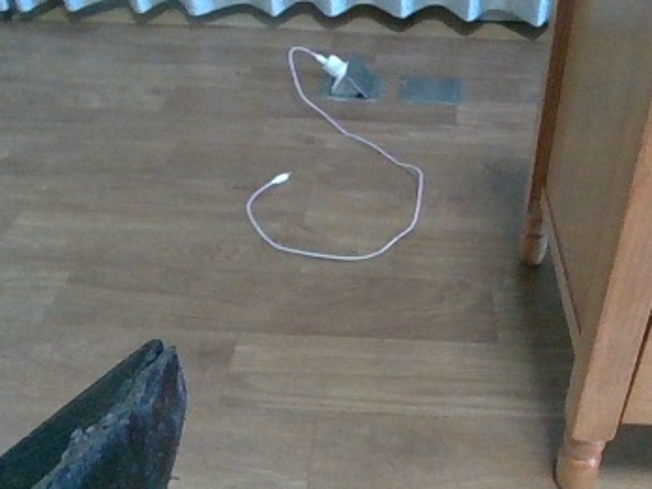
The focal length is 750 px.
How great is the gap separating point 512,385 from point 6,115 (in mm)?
1045

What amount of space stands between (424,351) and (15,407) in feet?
1.437

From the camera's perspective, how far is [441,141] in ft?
4.152

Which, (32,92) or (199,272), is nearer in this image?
(199,272)

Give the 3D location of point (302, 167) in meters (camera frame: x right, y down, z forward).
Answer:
(-0.035, -0.123, 1.203)

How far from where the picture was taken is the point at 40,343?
0.897 metres

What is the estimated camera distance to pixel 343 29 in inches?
68.25

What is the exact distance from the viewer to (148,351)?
3.77 inches

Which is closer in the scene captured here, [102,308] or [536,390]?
[536,390]

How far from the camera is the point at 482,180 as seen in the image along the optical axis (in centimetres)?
115.5

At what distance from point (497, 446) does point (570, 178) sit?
27.6cm

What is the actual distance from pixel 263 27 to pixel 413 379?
1.160 meters

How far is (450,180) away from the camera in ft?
3.798

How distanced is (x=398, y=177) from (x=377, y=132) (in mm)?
155

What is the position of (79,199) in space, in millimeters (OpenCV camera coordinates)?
(-360, -67, 1143)

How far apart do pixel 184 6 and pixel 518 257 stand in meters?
1.117

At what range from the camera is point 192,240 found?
3.438 feet

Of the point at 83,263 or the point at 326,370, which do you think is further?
the point at 83,263

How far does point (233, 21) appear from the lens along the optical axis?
1.786 m

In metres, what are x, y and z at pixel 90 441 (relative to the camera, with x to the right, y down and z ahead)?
(-0.024, 0.020, 0.080)

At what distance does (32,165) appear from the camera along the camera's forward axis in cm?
123.2

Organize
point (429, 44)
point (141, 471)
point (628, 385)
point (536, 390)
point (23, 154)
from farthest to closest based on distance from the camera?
point (429, 44)
point (23, 154)
point (536, 390)
point (628, 385)
point (141, 471)

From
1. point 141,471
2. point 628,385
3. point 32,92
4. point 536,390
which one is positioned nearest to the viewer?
point 141,471
